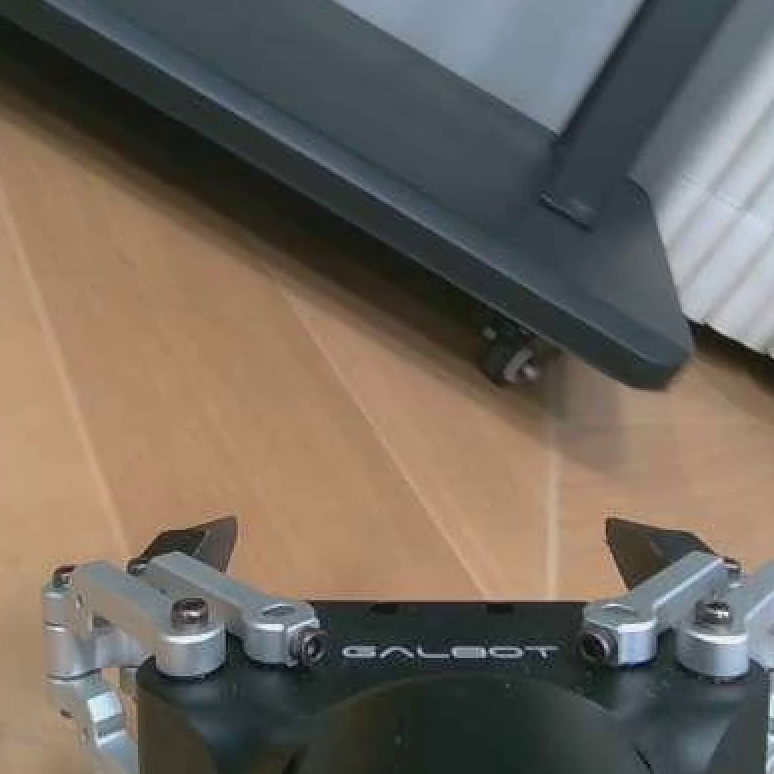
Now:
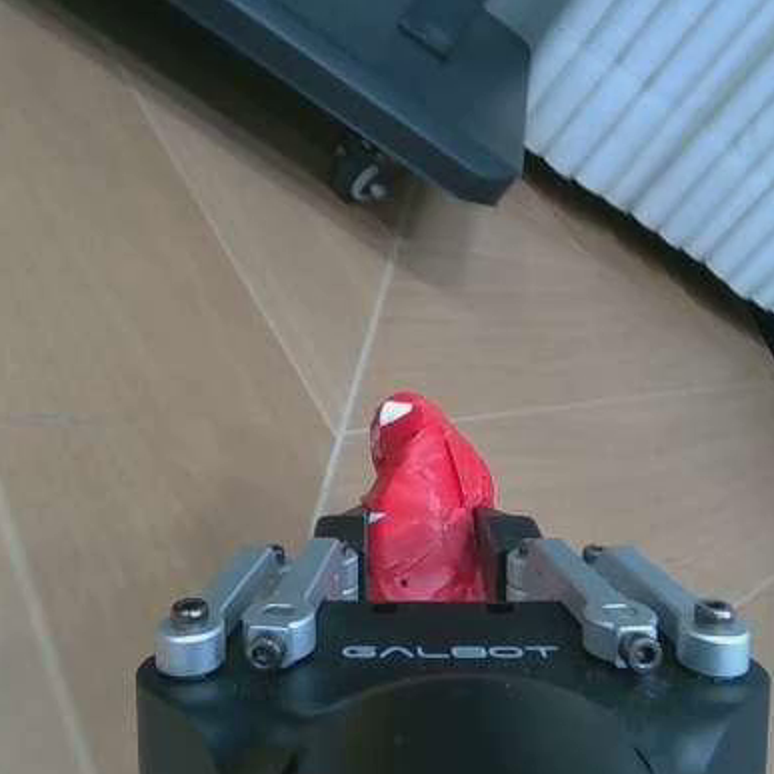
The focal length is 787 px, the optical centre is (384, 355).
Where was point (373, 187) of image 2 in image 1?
[526, 369]
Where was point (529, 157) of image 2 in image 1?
hidden
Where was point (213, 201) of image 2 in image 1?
[371, 403]
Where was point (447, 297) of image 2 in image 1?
[612, 482]
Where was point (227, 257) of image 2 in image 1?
[395, 470]
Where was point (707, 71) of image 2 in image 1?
out of view
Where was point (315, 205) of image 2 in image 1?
[466, 391]
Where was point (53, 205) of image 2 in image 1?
[223, 435]
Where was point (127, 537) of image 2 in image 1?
out of view
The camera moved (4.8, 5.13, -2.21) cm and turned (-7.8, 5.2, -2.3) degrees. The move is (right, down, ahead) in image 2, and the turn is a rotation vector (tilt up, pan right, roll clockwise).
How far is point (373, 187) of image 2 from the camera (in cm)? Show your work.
In image 1: (526, 369)
Lens distortion: small
Corrected for the turn = (526, 369) rotated by (7.8, -5.2, 2.3) degrees = (455, 266)
Parallax in x = 455 − 373 = 82 px
Pixels from centre = 455 − 384 = 71 px
Depth = (focal length × move right − pixels from centre × move ahead) ÷ parallax = (787 × 4.8 − 71 × (-2.21)) ÷ 82 = (3777.6 − (-156.91)) ÷ 82 = 3934.51 ÷ 82 = 48.0 cm
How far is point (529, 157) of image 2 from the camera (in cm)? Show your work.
In image 1: hidden, so can't triangulate
Depth by eye ≈ 77.2 cm
